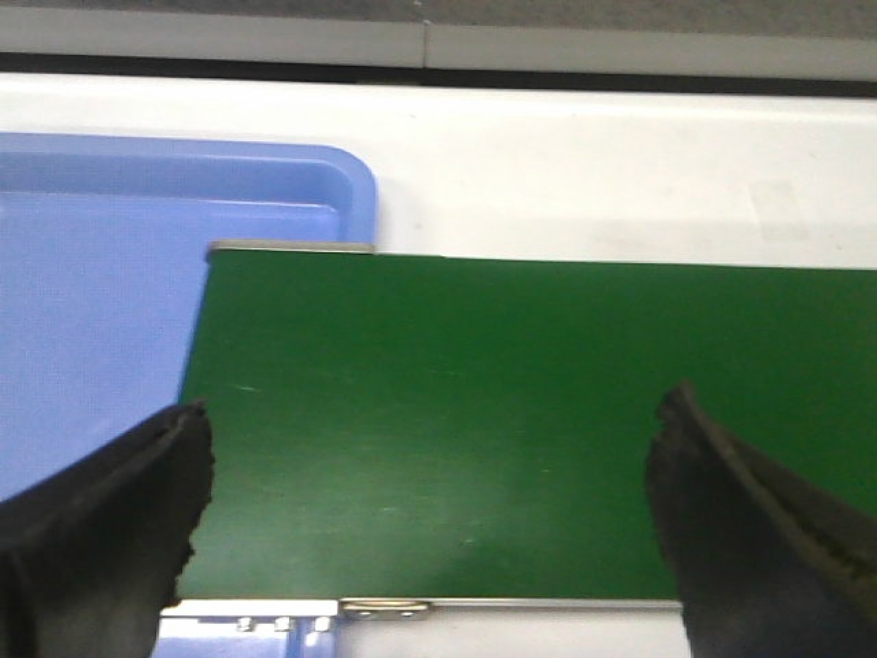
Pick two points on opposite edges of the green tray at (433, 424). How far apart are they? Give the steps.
Real size ≈ 14.6 cm
Edge pixels: (528, 596), (529, 262)
Apparent size = √((529 - 528)² + (596 - 262)²) = 334 px
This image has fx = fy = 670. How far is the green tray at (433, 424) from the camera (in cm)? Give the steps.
Distance from the camera = focal length × real size / apparent size = 670 × 14.6 / 334 = 29.3 cm
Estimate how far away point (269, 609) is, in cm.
24.4
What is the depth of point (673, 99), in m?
0.47
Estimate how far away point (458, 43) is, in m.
0.44
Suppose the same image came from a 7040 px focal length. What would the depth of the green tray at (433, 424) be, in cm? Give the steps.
Distance from the camera = focal length × real size / apparent size = 7040 × 14.6 / 334 = 307.7 cm
